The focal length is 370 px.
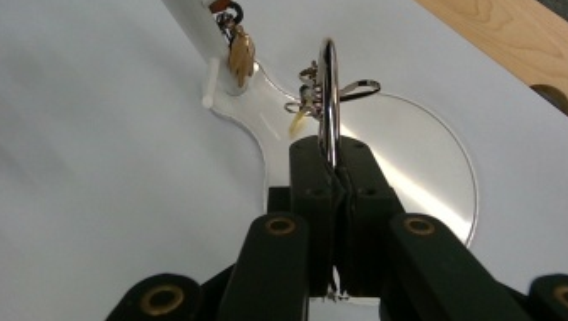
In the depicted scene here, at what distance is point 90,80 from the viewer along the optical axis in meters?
0.346

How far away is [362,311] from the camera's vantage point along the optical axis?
29.1cm

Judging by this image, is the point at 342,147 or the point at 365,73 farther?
the point at 365,73

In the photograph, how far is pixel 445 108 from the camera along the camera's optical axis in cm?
30.7

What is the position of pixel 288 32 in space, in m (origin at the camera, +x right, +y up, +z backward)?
(0.004, 0.117, -0.333)

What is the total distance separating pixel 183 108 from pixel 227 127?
0.147 ft

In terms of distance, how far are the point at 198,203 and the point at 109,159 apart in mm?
93

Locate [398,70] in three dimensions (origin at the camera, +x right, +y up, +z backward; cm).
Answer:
(10.0, 8.0, -31.6)

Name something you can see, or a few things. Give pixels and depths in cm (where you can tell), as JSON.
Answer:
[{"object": "wooden board", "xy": [521, 36], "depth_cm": 33.0}, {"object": "metal key ring", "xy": [327, 90]}]

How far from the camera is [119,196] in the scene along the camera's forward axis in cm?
32.6

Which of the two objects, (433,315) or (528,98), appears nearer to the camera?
(433,315)

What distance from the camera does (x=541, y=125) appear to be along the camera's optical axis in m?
0.296

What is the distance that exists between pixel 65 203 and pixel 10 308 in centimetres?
9.5

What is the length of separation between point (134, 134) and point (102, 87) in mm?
58

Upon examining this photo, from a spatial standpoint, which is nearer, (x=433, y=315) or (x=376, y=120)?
(x=433, y=315)

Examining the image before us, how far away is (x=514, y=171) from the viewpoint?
29.3 centimetres

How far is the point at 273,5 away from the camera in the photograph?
0.338 meters

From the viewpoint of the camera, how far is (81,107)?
1.124 ft
